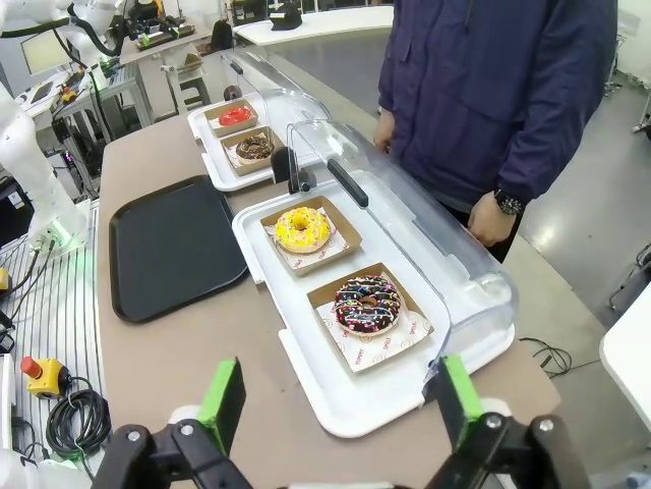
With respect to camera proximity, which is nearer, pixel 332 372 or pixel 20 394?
pixel 332 372

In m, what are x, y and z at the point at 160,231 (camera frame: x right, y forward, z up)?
(-0.341, 0.747, 0.052)

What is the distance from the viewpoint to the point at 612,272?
1.388 metres

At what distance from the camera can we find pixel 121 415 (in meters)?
0.474

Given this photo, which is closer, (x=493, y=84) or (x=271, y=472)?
(x=271, y=472)

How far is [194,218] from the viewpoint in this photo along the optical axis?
750mm

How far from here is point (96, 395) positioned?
24.23 inches

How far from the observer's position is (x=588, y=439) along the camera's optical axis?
1.014 meters

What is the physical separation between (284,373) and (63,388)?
540mm

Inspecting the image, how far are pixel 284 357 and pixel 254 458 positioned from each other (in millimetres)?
147

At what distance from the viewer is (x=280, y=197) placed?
2.334 ft

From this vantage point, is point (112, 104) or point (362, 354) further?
point (112, 104)

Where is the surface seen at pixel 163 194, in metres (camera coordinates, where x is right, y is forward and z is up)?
(-0.378, 0.838, 0.150)

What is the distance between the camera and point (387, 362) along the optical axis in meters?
0.464

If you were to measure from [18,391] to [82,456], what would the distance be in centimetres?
29.6

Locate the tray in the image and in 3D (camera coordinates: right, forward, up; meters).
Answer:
[173, 245], at (-0.294, 0.709, 0.022)

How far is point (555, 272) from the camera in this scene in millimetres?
1486

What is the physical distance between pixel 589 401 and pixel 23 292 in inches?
79.07
